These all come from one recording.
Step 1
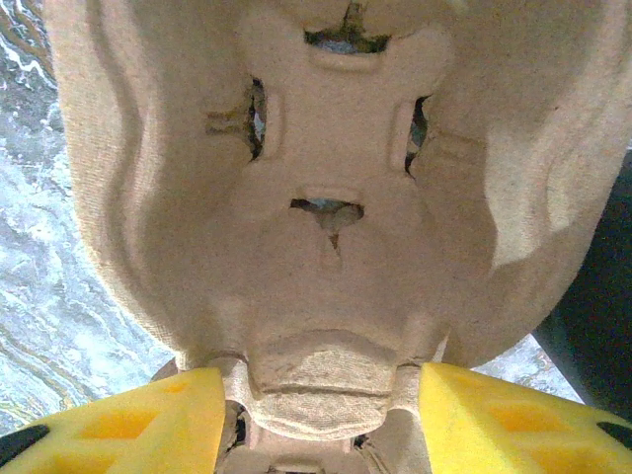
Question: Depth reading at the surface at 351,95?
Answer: 9.7 centimeters

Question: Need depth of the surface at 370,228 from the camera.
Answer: 10.2 centimeters

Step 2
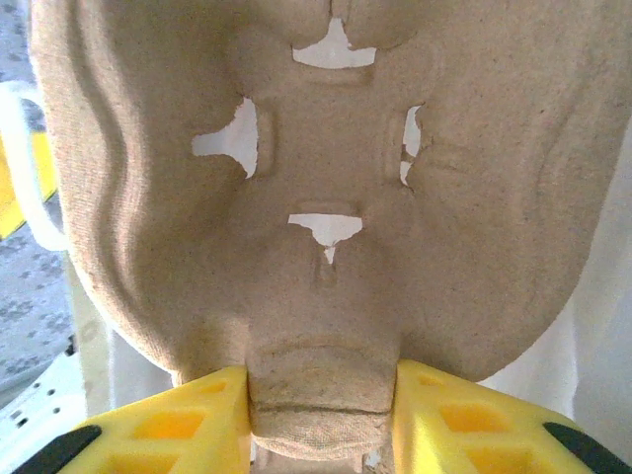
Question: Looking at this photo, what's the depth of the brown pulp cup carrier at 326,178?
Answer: 10.0 centimeters

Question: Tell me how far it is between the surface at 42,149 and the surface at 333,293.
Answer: 18.8 centimeters

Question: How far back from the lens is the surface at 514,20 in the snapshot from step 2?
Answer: 7.0 centimeters

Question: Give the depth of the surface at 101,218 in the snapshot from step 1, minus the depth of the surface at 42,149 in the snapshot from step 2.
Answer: -12.5 centimeters

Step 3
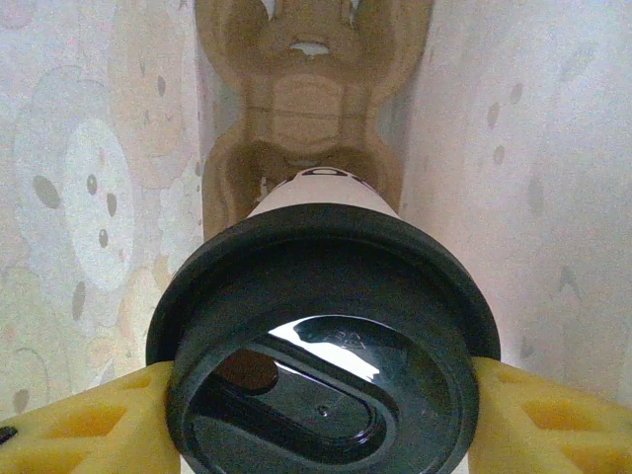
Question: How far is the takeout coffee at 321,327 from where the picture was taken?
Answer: 7.2 centimeters

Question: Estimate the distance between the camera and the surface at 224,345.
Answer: 6.8 centimeters

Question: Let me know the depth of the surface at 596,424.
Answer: 6.7 centimeters

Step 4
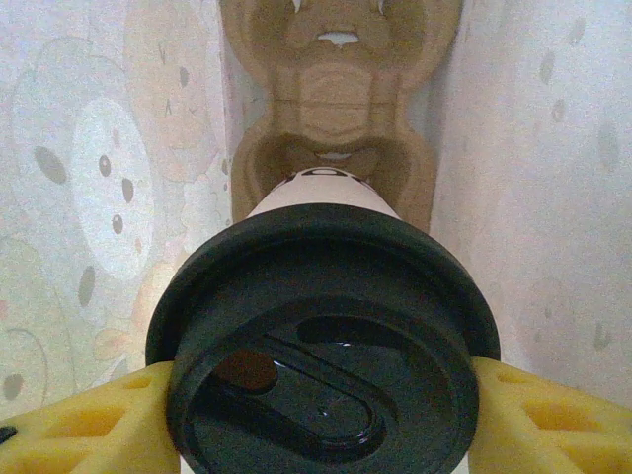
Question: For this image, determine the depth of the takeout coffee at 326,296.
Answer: 6.8 centimeters

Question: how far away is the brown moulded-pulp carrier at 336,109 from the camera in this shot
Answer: 18.9 centimeters

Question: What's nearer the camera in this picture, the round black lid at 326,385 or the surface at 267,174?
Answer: the round black lid at 326,385

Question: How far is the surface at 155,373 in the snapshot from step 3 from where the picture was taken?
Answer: 8.5 centimeters

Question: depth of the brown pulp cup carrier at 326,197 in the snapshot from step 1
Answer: 10.4 centimeters

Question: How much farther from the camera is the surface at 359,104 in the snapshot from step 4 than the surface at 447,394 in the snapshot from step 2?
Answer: 11.5 centimeters

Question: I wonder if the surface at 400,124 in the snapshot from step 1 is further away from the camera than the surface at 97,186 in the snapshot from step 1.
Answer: yep

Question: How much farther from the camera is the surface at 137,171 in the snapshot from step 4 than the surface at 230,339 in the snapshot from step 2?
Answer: 3.1 centimeters

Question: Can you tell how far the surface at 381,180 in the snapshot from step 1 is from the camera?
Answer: 10.4 centimeters

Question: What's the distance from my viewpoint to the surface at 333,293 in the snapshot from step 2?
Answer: 8.9 centimeters

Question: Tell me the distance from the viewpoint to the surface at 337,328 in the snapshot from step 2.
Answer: 8.3 centimeters

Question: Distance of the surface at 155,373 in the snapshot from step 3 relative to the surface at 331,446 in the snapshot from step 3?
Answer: 4.2 centimeters

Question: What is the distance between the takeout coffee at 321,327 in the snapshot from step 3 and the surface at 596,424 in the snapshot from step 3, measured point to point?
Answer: 5.1 centimeters

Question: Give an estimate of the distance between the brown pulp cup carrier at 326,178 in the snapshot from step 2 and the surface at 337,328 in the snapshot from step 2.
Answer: 3.9 centimeters

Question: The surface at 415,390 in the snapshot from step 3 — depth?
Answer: 7.7 centimeters

